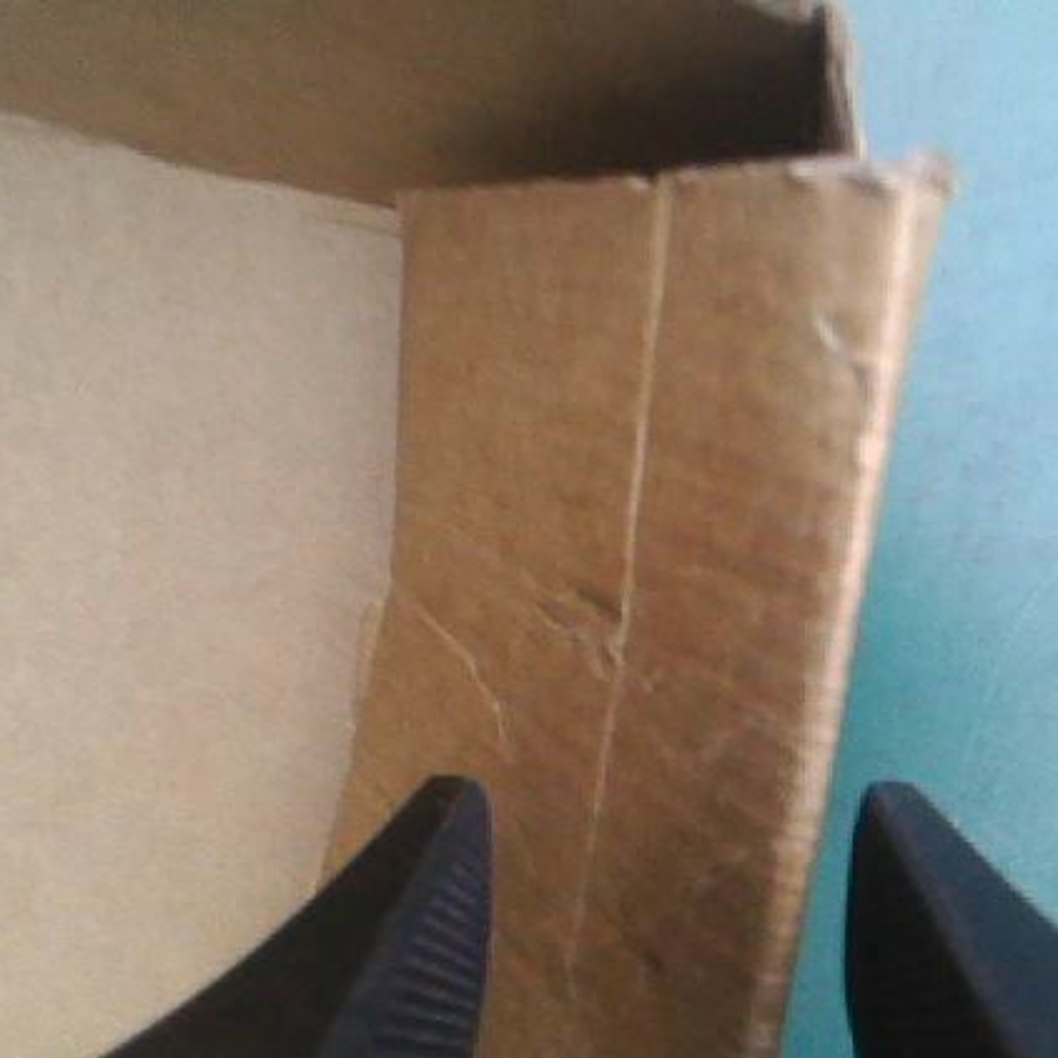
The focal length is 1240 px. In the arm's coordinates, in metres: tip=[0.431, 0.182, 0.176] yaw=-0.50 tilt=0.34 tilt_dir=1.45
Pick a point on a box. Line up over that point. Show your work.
Box: pixel (374, 394)
Going straight down, the gripper lands at: (667, 869)
Error right in the picture: about -0.059 m
Error up in the picture: about 0.052 m
Picture right, in the arm's axes = (cos(yaw), sin(yaw)) = (cos(-0.50), sin(-0.50)) = (0.878, -0.479)
Picture up, in the arm's axes = (-sin(yaw), cos(yaw)) = (0.479, 0.878)
Move = error right * picture right + error up * picture up = -0.059 * (0.878, -0.479) + 0.052 * (0.479, 0.878) = (-0.027, 0.074) m
New position = tip + move = (0.431, 0.182) + (-0.027, 0.074) = (0.404, 0.256) m
Distance to move = sqrt((-0.027)^2 + 0.074^2) = 0.079 m
Lined up before moving (within 0.02 m)? 0.079 >= 0.02, so no
